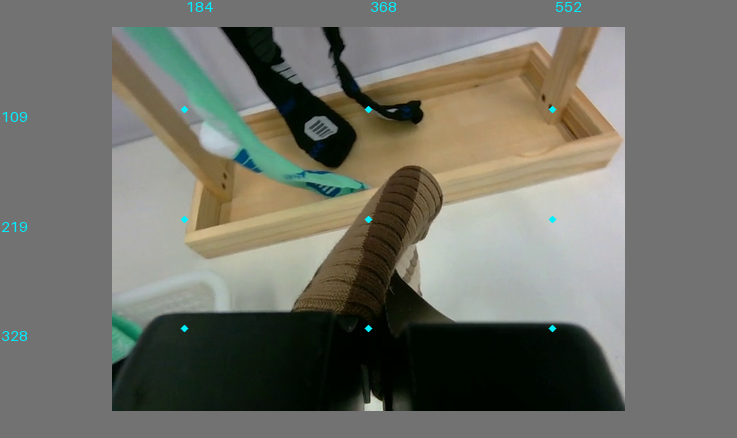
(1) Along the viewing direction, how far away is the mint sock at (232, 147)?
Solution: Around 31.1cm.
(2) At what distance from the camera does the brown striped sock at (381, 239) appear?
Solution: I'd estimate 9.9cm.
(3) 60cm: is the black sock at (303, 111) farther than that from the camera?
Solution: no
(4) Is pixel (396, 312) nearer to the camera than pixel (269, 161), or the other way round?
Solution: Pixel (396, 312) is the nearer one.
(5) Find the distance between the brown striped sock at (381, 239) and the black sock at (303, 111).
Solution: Somewhere around 44.3cm.
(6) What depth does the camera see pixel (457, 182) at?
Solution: Roughly 39.0cm from the viewpoint.
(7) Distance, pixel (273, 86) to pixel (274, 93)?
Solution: My estimate is 0.8cm.
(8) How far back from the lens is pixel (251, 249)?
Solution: Roughly 44.1cm.
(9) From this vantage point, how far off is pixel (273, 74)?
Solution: The depth is 45.1cm.
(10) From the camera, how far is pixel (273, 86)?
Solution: I'd estimate 45.2cm.
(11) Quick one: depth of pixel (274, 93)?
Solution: About 45.5cm.
